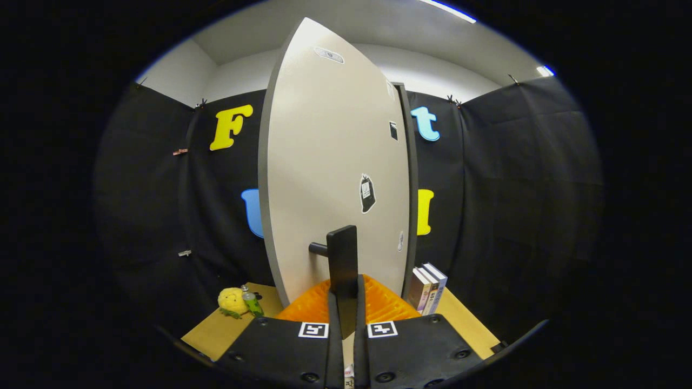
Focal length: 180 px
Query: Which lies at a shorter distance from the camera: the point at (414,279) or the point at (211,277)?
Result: point at (414,279)
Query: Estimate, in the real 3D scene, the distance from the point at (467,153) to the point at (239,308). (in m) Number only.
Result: 1.560
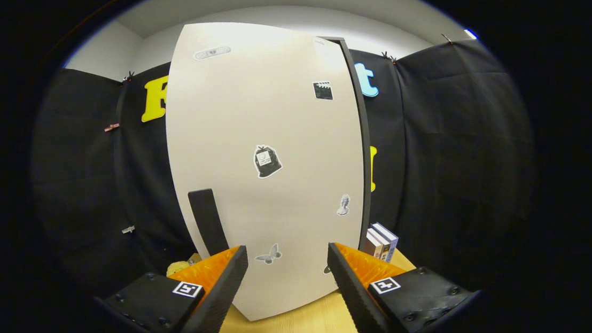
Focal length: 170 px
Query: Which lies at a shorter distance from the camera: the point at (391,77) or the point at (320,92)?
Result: point at (320,92)
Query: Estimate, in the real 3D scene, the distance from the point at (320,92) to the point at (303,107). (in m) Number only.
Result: 0.055
